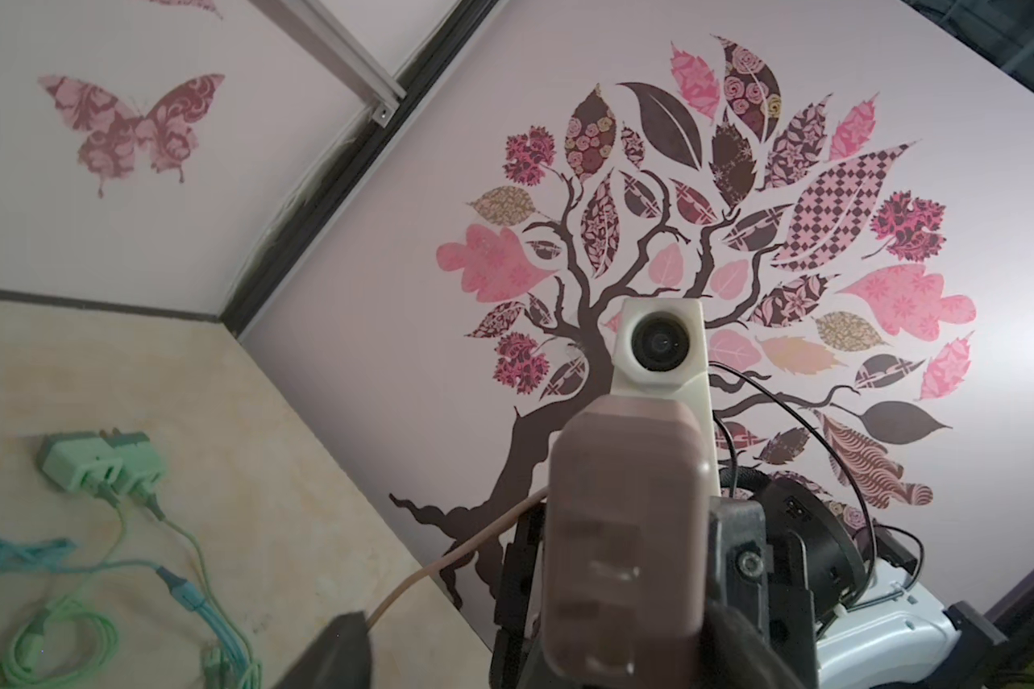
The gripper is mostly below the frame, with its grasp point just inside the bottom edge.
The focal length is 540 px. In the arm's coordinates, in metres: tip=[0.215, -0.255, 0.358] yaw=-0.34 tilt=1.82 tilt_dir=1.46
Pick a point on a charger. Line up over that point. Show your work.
Charger: at (622, 546)
Going straight down, the gripper lands at: (524, 649)
Offset right in the image: about 0.001 m
Offset up in the image: about -0.001 m
Image right, in the arm's axes = (cos(yaw), sin(yaw)) = (cos(-0.34), sin(-0.34)) = (0.943, -0.333)
Image up, in the arm's axes = (-sin(yaw), cos(yaw)) = (0.333, 0.943)
Move = offset right * image right + offset up * image up = 0.001 * (0.943, -0.333) + (-0.001) * (0.333, 0.943) = (0.001, -0.001) m
Goal = tip + move = (0.215, -0.255) + (0.001, -0.001) = (0.216, -0.256) m
Distance to move = sqrt(0.001^2 + (-0.001)^2) = 0.001 m
Lined up to begin with (within 0.02 m)? 0.001 < 0.02, so yes
